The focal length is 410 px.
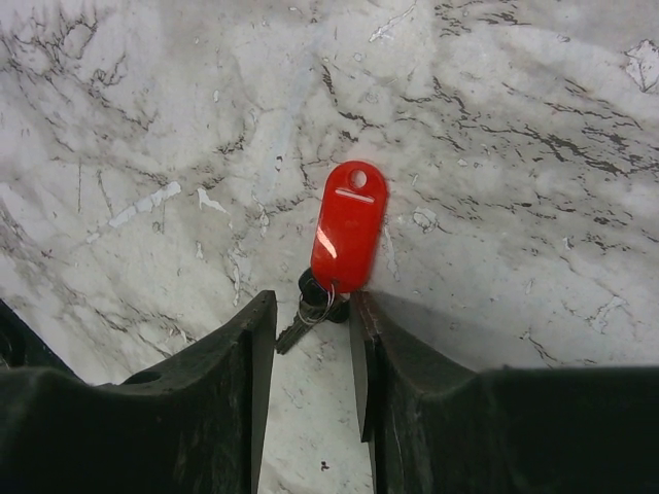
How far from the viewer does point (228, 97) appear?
0.532 ft

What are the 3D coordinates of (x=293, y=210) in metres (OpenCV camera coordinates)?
(-0.015, -0.015, 0.159)

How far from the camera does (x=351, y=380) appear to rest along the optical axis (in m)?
0.164

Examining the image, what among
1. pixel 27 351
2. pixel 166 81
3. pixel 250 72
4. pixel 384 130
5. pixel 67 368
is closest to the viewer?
pixel 384 130

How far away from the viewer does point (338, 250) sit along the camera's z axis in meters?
0.147

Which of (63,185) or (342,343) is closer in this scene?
(342,343)

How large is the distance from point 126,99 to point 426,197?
0.153 meters

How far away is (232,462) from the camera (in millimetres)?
77

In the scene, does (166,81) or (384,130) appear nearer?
(384,130)

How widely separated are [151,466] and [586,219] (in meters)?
0.117

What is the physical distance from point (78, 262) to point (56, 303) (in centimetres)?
4.9

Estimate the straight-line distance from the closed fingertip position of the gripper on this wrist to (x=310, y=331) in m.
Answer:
0.025

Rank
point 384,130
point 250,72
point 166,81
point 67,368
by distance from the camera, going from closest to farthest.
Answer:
point 384,130 < point 250,72 < point 166,81 < point 67,368

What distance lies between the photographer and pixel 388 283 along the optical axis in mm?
146

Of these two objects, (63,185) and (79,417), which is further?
(63,185)

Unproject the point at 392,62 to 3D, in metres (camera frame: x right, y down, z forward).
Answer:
(0.019, -0.059, 0.128)

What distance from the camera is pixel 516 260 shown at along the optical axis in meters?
0.123

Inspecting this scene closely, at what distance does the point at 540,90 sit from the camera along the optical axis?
4.34 inches

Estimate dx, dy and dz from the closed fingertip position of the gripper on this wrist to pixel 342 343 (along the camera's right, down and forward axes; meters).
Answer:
(0.011, 0.019, 0.013)

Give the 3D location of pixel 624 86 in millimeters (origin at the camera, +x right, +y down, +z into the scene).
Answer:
(74, -41, 101)

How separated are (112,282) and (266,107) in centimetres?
14.7

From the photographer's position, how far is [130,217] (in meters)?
0.210

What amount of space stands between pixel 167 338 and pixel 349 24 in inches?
6.93

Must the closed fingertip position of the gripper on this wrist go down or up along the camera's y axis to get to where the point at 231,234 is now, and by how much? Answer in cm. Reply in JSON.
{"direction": "up", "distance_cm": 2.5}

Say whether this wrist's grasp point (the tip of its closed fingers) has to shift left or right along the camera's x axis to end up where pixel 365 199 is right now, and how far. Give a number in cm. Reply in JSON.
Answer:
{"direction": "right", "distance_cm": 1.8}

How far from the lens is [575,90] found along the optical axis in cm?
10.6

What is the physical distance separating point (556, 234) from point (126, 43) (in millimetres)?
195
